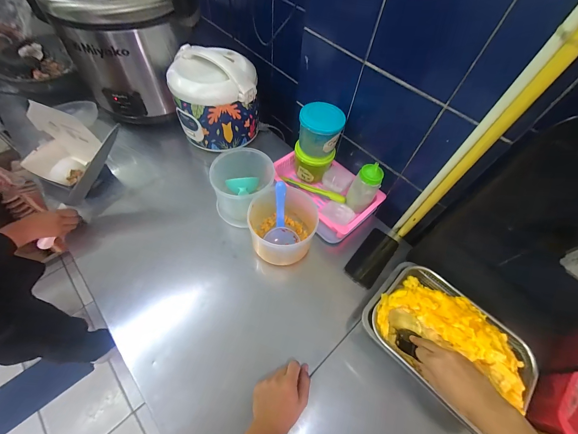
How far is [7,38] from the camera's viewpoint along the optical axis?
1.012m

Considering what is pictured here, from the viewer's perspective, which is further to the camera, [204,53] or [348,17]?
[204,53]

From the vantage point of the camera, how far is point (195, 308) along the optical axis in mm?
592

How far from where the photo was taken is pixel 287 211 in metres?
0.715

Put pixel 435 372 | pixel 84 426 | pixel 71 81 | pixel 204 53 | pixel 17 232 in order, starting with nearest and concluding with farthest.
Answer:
pixel 435 372 < pixel 17 232 < pixel 204 53 < pixel 71 81 < pixel 84 426

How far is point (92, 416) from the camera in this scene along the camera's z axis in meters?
1.196

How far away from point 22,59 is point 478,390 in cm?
162.7

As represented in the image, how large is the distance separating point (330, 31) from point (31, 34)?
127.0 centimetres

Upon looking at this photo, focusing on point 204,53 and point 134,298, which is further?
point 204,53

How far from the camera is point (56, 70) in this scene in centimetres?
102.0

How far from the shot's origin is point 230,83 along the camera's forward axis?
2.277 ft

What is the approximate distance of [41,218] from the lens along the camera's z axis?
604mm

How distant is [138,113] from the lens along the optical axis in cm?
85.2

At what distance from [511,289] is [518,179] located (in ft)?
0.875

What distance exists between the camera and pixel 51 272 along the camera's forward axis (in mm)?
1482

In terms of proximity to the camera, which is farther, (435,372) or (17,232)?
(17,232)

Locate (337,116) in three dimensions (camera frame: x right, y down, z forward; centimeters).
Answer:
(12.5, -25.9, 65.5)

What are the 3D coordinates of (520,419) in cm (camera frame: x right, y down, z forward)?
(30.9, 27.0, 33.9)

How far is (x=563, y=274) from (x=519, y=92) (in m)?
0.430

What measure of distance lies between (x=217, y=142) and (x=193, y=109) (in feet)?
0.400

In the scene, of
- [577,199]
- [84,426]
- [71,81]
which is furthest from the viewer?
[84,426]

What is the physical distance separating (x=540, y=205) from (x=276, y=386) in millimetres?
665

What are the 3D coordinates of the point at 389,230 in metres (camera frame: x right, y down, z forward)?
(0.301, 0.041, 0.760)
